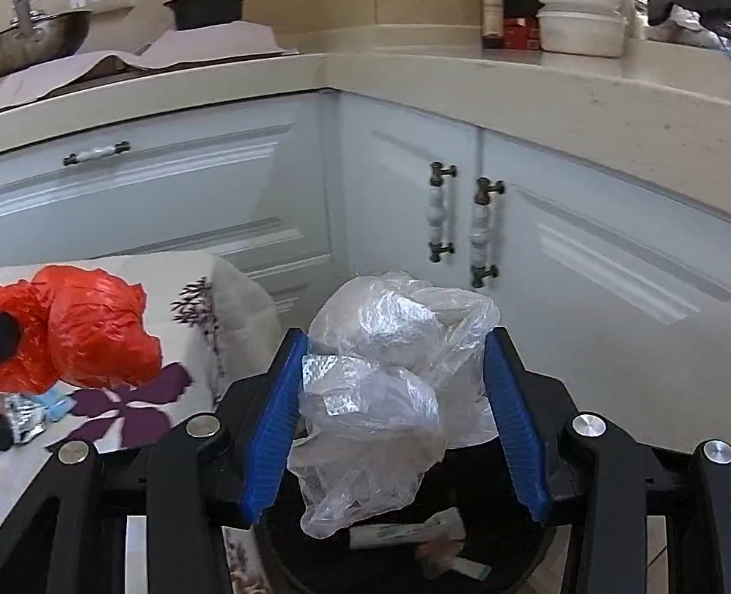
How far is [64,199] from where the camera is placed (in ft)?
2.038

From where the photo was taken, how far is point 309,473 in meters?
0.125

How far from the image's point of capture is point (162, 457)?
0.071 metres

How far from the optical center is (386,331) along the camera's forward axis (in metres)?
0.119

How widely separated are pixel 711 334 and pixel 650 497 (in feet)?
0.850

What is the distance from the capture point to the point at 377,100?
23.53 inches

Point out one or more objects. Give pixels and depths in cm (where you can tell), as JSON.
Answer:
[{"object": "bin", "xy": [397, 583], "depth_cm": 41.9}, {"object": "clear plastic bag", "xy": [383, 384]}]

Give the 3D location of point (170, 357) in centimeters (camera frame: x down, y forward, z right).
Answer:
(4.8, 31.2, -14.4)

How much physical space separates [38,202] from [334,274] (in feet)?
1.937

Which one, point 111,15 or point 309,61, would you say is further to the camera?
point 111,15

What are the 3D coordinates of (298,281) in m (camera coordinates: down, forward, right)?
(-0.028, 0.891, -0.132)

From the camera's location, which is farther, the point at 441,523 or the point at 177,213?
the point at 177,213

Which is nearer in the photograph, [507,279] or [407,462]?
[407,462]

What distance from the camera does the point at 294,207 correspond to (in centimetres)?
80.9

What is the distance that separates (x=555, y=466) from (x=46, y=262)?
83.5cm

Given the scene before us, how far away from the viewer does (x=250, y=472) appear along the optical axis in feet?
0.244

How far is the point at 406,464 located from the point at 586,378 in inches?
12.67

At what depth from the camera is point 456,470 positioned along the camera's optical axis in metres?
0.499
